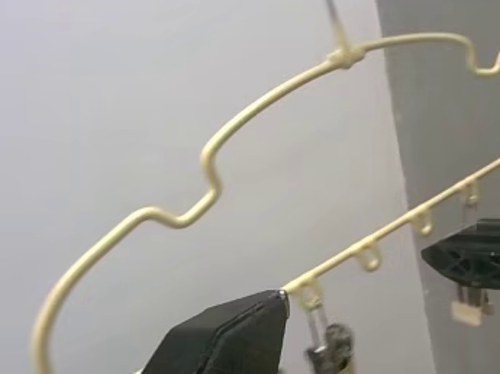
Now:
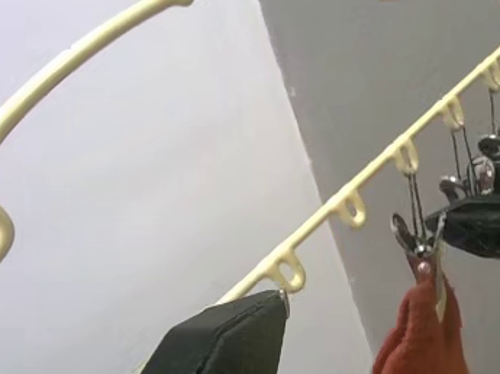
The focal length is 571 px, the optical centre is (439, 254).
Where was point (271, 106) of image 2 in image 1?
[379, 126]
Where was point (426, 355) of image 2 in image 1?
moved
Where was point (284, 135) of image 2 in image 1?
[386, 153]
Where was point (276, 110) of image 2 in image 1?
[382, 130]
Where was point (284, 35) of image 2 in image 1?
[400, 65]
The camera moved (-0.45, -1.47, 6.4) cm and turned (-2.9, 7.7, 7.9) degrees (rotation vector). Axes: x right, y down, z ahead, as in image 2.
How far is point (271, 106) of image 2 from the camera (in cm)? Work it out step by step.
In image 1: (379, 126)
Lens distortion: small
With the camera's turn undone = (379, 126) rotated by (2.9, -7.7, -7.9) degrees = (279, 107)
Parallax in x = 279 - 271 = 8 px, too small to triangulate
Estimated depth: about 93.2 cm
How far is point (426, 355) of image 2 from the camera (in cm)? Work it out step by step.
In image 1: it moved, so can't triangulate
Estimated depth: about 21.1 cm
